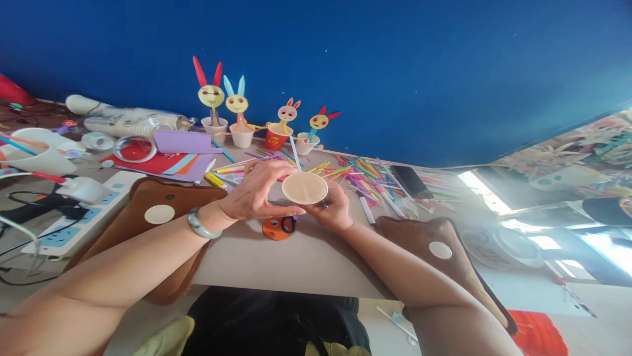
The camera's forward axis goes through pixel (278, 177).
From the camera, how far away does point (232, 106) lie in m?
0.389

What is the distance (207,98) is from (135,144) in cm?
23.1

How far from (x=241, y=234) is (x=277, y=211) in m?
0.132

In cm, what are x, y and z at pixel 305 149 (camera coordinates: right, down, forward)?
(8.6, -11.8, 50.0)

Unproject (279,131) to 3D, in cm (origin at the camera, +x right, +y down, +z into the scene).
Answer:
(0.3, -17.3, 44.9)

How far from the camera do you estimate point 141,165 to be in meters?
0.366

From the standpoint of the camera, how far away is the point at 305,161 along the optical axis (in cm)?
49.8

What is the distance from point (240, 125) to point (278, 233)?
0.372 metres

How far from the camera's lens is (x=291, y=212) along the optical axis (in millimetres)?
223

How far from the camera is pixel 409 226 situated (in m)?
0.347

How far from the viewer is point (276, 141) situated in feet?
1.531

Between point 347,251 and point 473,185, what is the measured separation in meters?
0.667

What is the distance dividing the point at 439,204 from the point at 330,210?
432mm

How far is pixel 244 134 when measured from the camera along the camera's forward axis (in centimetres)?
44.6

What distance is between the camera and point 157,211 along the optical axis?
0.246m

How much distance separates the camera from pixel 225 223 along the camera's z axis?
23.8 cm

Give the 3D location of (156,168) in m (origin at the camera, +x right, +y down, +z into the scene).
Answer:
(-0.285, -0.029, 0.369)
